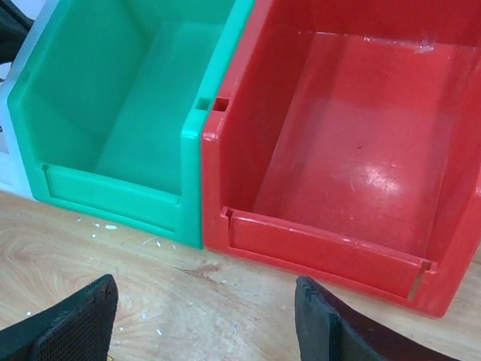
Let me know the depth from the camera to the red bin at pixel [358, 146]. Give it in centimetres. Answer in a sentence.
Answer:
It's roughly 25.0 cm from the lens.
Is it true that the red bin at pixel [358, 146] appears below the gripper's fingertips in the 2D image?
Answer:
No.
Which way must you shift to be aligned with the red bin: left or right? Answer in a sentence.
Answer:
Pretty sure it's right.
